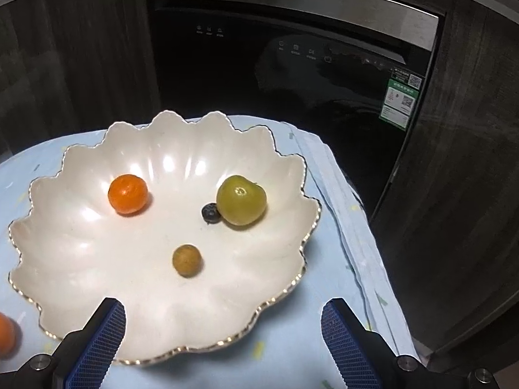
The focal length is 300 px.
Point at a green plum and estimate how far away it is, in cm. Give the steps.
Position in the image: (241, 201)
Endpoints: (217, 190), (263, 215)
Size in pixels = sqrt((263 - 217)^2 + (215 - 190)^2) = 52 px
Actual size: about 4.9 cm
Depth = focal length * actual size / size in pixels = 300 * 4.9 / 52 = 28.3 cm
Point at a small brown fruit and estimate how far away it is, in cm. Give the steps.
Position in the image: (187, 259)
Endpoints: (178, 247), (196, 274)
Size in pixels = sqrt((196 - 178)^2 + (274 - 247)^2) = 32 px
Actual size: about 2.8 cm
Depth = focal length * actual size / size in pixels = 300 * 2.8 / 32 = 26.2 cm
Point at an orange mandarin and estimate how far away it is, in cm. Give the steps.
Position in the image: (128, 194)
Endpoints: (121, 175), (135, 215)
Size in pixels = sqrt((135 - 121)^2 + (215 - 175)^2) = 42 px
Actual size: about 4.5 cm
Depth = focal length * actual size / size in pixels = 300 * 4.5 / 42 = 32.1 cm
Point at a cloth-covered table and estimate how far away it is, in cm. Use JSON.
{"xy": [341, 233], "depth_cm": 28.5}
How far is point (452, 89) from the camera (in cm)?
26.1
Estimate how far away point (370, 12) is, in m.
0.276
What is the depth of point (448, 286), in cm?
41.8
